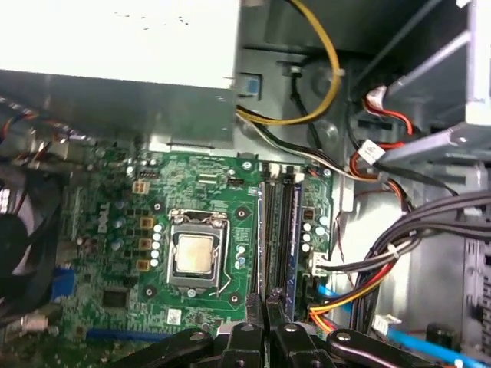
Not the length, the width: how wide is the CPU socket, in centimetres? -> 4.5 cm
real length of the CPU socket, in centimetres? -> 7.0 cm
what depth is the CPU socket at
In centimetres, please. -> 26.4 cm
